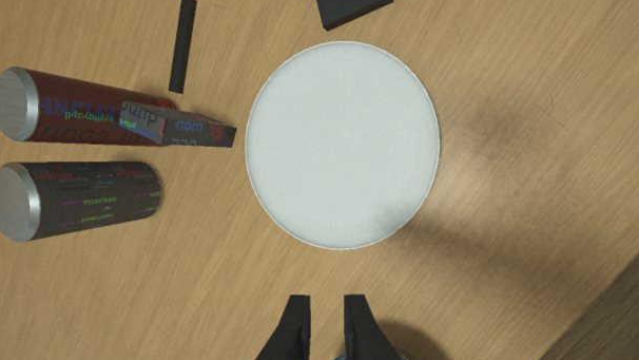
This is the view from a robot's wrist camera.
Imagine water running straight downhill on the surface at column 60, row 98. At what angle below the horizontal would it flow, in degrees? 90
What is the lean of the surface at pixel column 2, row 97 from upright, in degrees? 90
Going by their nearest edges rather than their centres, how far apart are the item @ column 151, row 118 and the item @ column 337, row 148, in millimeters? 20
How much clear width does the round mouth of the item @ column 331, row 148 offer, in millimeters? 170
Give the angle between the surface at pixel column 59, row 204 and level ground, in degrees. 90
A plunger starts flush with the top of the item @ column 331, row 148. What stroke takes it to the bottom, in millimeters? 11
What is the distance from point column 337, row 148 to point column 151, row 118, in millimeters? 148
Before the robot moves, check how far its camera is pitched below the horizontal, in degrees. 67
